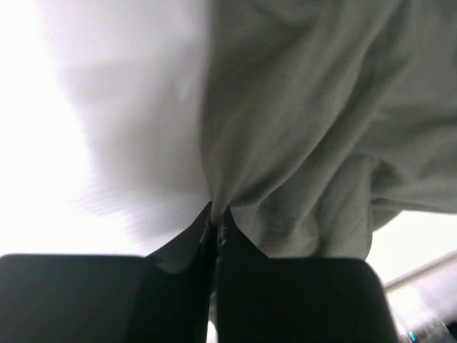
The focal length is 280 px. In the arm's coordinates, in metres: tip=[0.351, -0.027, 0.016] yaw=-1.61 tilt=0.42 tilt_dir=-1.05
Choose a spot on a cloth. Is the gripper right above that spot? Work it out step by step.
Cloth: pixel (329, 123)
Going straight down, the gripper lands at: (212, 196)
Offset right in the picture ≈ 0.062 m
Offset up in the picture ≈ 0.037 m
Picture right, in the arm's axes = (cos(yaw), sin(yaw)) = (cos(-1.61), sin(-1.61)) = (-0.039, -0.999)
Picture up, in the arm's axes = (-sin(yaw), cos(yaw)) = (0.999, -0.039)
Move = offset right * picture right + offset up * picture up = 0.062 * (-0.039, -0.999) + 0.037 * (0.999, -0.039) = (0.035, -0.063) m
Goal = tip + move = (0.351, -0.027) + (0.035, -0.063) = (0.386, -0.090) m
Length of the move = sqrt(0.035^2 + (-0.063)^2) = 0.072 m
Lined up (within 0.02 m)? 0.072 >= 0.02, so no
